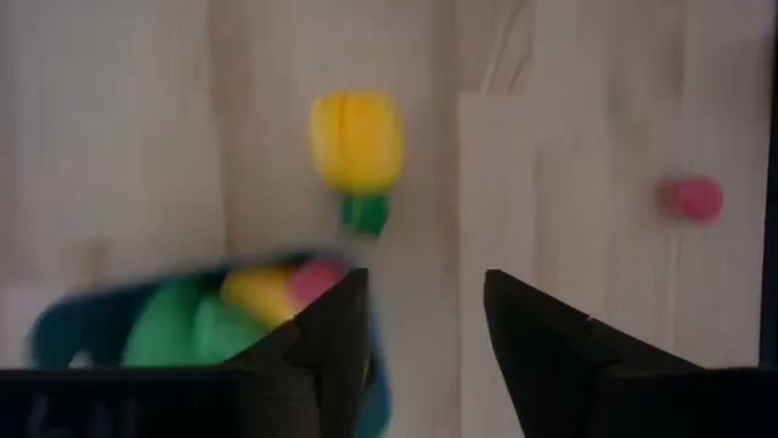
Looking at the gripper, is the green stem off to its left or its right? The green stem? left.
which direction should the robot hand go, and how much, to face the dark teal tupperware straight on
Answer in cm. 16.1 cm to the left and 5.8 cm down.
Would the gripper still be short of the green stem after advancing 16 cm in the direction it points? True or false? False
How far does the hand need to go straight ahead to be even with the dark teal tupperware in cm? Approx. 5.8 cm.
